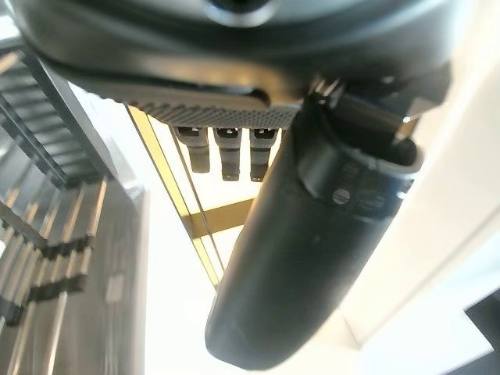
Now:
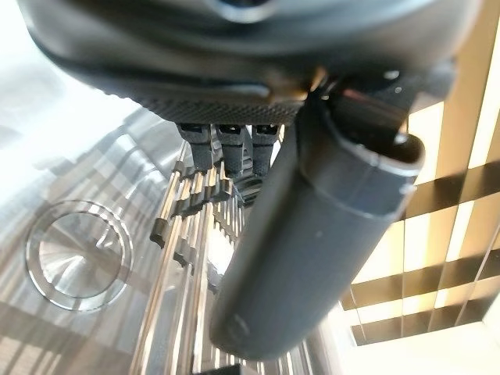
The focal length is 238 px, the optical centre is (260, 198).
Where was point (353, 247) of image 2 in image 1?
on the gripper
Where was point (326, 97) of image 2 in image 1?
on the gripper
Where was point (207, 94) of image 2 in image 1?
on the gripper
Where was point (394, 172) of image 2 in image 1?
on the gripper
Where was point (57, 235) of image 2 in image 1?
out of view
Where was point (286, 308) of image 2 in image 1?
moved
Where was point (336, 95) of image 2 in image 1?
on the gripper
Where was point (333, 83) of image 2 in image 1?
on the gripper
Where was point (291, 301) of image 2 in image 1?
moved
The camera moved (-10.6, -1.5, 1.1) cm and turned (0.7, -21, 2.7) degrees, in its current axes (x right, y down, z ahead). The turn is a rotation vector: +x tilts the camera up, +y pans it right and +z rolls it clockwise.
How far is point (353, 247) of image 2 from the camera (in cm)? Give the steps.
Match in image 1: it moves with the camera, so can't triangulate
Depth by eye ≈ 6.0 cm
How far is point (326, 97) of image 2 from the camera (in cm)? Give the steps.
Match in image 1: it moves with the camera, so can't triangulate
Depth by eye ≈ 5.3 cm
